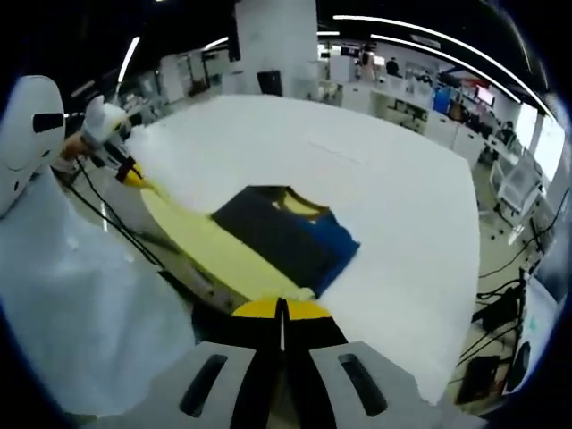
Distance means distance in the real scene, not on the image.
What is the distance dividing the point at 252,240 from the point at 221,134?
703 millimetres

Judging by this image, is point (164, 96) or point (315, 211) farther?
point (164, 96)

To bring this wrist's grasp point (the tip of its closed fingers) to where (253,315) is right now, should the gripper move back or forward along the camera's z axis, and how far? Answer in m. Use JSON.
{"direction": "back", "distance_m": 0.040}

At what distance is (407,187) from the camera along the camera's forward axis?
510 mm

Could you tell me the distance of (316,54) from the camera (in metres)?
2.472

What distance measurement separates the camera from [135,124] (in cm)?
376.4

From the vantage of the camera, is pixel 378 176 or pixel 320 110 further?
pixel 320 110

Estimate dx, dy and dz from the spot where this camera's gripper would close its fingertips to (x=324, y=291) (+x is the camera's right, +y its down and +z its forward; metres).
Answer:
(0.068, 0.087, 0.199)

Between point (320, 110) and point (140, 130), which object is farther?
point (140, 130)

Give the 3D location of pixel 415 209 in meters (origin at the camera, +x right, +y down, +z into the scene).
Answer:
(0.379, -0.017, 0.445)

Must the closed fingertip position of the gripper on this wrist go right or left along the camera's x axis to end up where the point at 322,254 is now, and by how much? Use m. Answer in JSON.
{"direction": "right", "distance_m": 0.070}

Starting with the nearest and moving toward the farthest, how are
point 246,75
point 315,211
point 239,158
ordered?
point 315,211 < point 239,158 < point 246,75

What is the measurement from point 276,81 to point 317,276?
298.6cm

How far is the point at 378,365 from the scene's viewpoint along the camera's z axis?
4.4 centimetres

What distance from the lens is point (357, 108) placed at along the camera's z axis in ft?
6.763

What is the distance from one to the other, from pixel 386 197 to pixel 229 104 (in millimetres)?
1469

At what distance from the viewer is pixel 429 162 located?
61.7 cm

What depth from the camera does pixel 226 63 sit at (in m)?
4.373

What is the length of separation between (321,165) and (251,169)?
0.760 ft

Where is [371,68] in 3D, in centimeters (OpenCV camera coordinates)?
(198.6, -328.0, 292.0)

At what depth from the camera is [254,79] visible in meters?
2.708

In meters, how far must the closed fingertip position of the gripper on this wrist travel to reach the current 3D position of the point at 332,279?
0.235

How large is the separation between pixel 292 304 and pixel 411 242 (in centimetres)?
41.2

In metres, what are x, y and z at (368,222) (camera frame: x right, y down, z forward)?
(0.210, 0.018, 0.428)

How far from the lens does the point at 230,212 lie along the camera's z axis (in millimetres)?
479

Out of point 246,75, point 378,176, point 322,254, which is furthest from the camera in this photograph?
point 246,75

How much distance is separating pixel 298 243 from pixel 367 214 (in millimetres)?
199
